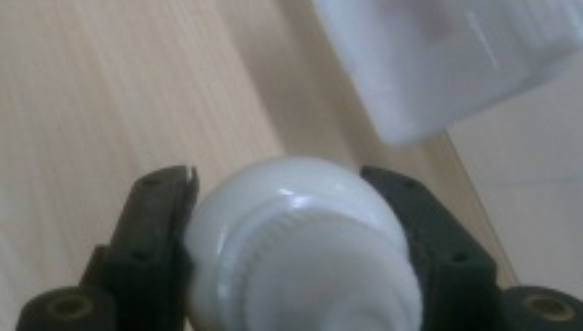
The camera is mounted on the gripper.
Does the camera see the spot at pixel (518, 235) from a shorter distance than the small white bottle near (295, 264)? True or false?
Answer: False.
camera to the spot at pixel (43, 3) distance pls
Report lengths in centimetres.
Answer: Approx. 20.0 centimetres.
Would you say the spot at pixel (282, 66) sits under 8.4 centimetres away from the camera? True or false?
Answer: False.
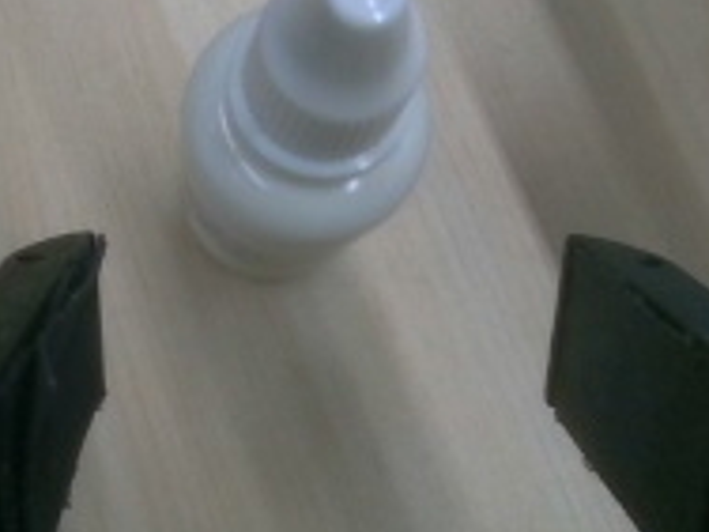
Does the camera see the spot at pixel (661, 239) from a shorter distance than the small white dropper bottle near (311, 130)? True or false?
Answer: False.
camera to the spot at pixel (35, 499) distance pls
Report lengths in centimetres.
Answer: Approx. 7.2 centimetres.
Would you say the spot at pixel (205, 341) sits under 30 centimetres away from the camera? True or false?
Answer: True.
